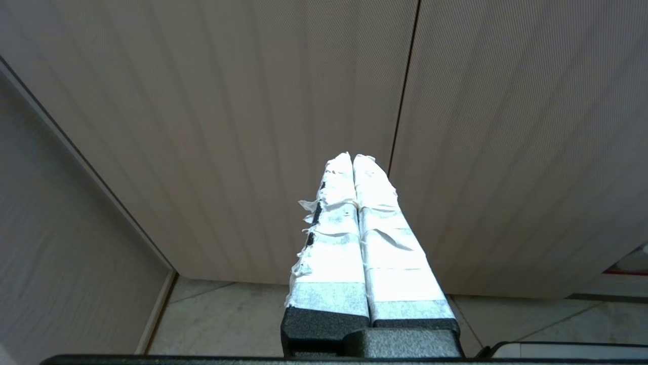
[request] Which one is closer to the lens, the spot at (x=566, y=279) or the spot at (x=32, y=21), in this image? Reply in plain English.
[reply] The spot at (x=32, y=21) is closest.
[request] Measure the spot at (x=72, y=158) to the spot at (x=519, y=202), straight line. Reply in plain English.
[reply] Approximately 697 millimeters.
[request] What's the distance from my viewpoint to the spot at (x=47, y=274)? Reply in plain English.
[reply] Somewhere near 482 millimeters.
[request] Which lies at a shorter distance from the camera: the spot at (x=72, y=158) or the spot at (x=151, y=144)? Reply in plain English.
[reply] The spot at (x=151, y=144).
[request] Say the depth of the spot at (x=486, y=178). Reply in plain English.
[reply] Its depth is about 449 millimeters.
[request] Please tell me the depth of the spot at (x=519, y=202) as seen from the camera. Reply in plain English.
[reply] 481 millimeters.
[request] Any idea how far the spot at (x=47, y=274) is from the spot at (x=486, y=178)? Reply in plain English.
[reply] roughly 648 millimeters
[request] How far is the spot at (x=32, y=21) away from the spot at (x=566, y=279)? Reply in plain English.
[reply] I get 906 millimeters.
